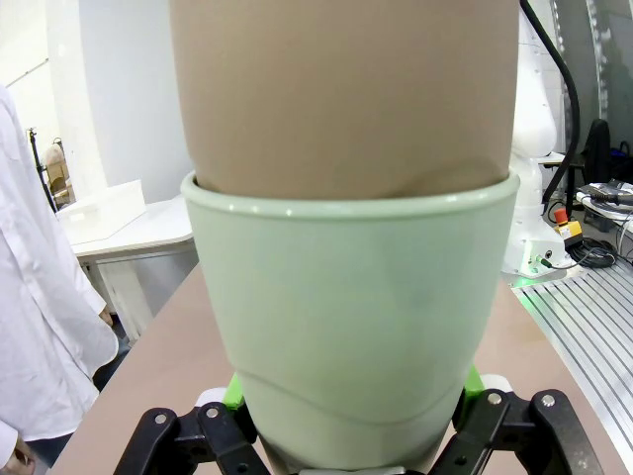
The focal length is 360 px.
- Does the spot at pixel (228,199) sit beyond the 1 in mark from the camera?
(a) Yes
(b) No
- (a) Yes
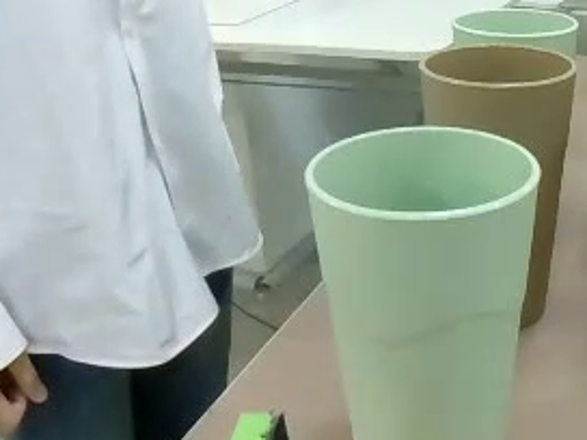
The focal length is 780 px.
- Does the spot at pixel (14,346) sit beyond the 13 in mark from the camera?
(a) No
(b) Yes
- (b) Yes
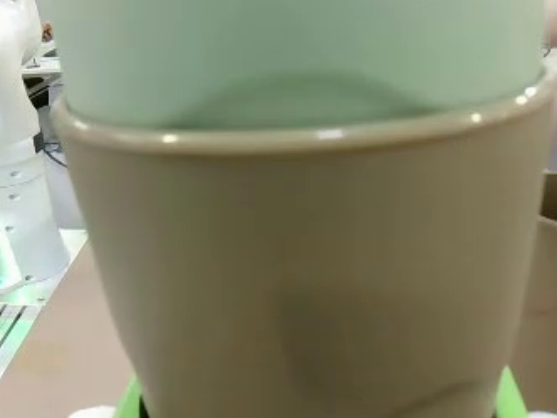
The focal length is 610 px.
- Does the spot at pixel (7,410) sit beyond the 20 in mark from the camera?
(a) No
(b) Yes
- (a) No
